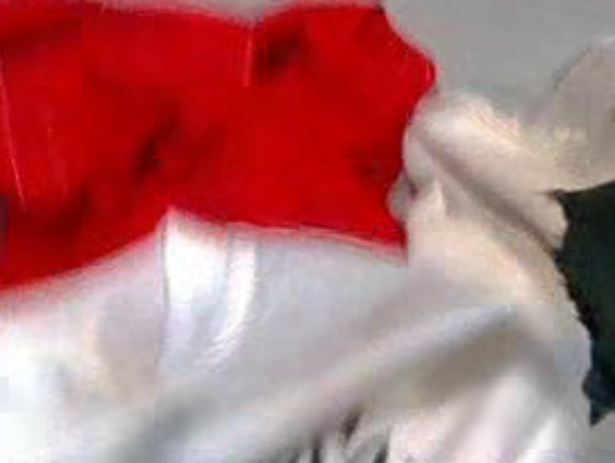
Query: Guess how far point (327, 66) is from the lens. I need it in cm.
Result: Approximately 43.2 centimetres.
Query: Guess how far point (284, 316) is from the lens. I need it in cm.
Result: Approximately 23.2 centimetres.
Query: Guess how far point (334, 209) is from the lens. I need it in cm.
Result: Approximately 32.5 centimetres.
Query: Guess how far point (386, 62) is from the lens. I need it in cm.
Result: Approximately 45.2 centimetres.
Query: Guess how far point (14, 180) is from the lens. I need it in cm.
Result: Approximately 30.9 centimetres.
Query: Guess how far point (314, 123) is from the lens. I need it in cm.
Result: Approximately 37.2 centimetres.
